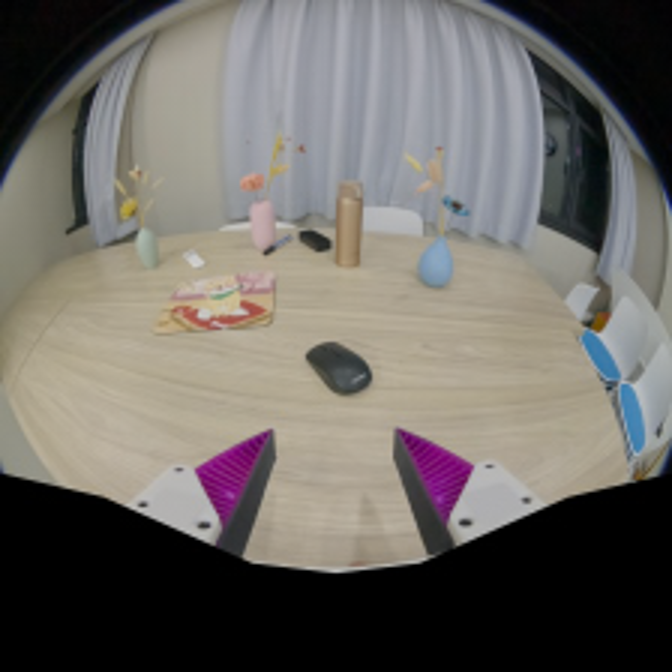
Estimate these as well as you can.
The estimated depth of the point at column 337, row 463 from the camera is 0.28 metres.
The point at column 289, row 424 sits 0.32 metres from the camera.
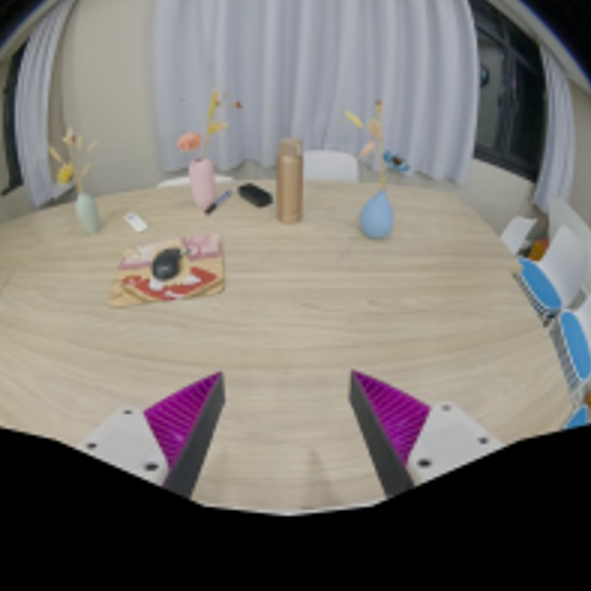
The estimated depth of the point at column 475, row 157 from the camera is 1.20 metres.
The point at column 271, row 154 sits 1.07 metres from the camera.
